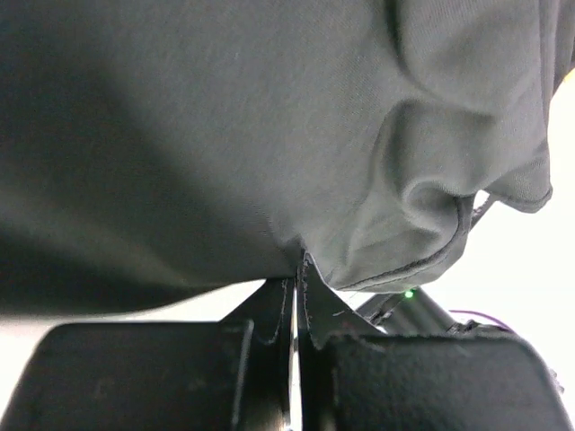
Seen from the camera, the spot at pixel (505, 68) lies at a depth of 4 inches.
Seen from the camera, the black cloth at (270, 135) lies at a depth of 3 inches.
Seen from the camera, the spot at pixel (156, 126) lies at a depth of 3 inches.
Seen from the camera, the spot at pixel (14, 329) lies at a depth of 3 inches.
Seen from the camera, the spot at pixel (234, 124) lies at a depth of 3 inches.
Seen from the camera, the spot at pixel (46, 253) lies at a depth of 3 inches.
